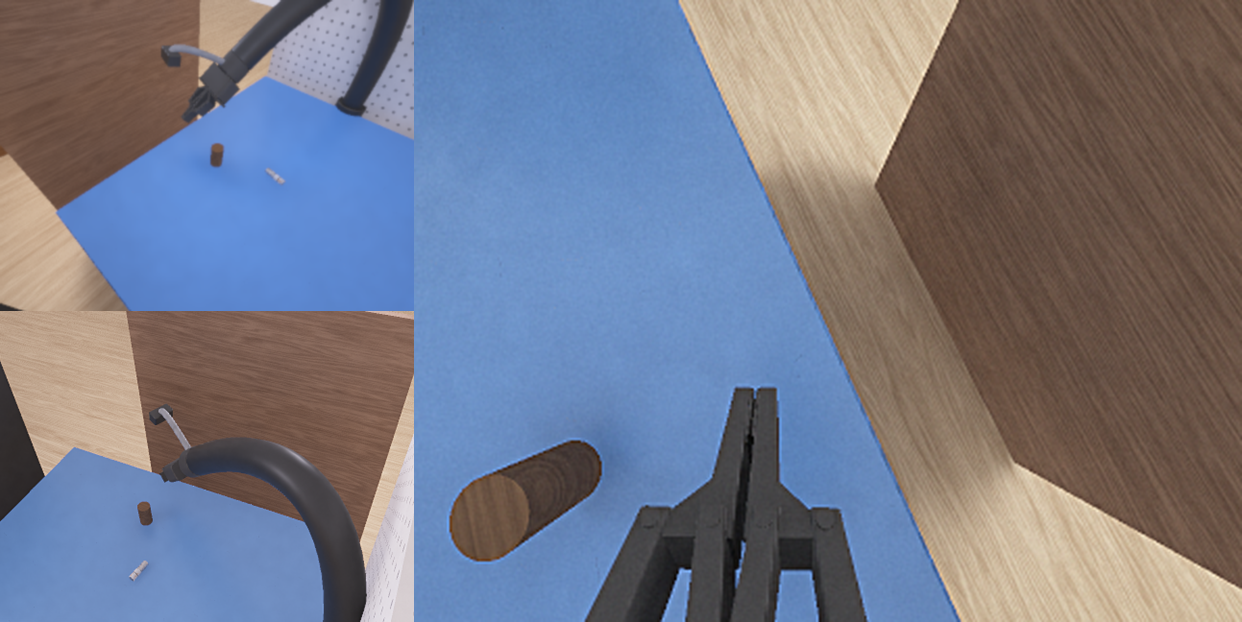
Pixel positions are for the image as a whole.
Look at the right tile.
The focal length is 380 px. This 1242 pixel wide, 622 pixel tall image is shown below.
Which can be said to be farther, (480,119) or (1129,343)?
(1129,343)

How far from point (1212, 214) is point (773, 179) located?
3.033 feet

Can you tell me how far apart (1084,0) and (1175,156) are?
16.8cm

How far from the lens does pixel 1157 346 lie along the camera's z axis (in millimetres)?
488

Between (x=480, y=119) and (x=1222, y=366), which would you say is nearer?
(x=480, y=119)

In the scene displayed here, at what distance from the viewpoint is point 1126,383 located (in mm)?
563

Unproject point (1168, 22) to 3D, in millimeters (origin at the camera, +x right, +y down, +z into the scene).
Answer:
(270, -237, 317)

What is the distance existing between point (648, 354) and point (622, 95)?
0.157 m

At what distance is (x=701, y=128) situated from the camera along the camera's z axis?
0.702 feet

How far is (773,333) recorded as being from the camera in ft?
0.685

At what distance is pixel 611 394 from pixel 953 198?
2.281ft

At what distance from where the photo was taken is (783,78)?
1.103m

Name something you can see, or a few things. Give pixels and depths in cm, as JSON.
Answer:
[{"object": "cylinder", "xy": [521, 499], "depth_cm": 14.3}]

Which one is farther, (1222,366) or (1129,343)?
(1129,343)

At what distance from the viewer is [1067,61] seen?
40.7 centimetres

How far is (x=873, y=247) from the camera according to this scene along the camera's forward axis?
3.558ft

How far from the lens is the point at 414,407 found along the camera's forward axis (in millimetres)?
190

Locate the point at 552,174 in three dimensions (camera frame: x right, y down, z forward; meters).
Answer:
(-0.164, -0.082, 0.205)
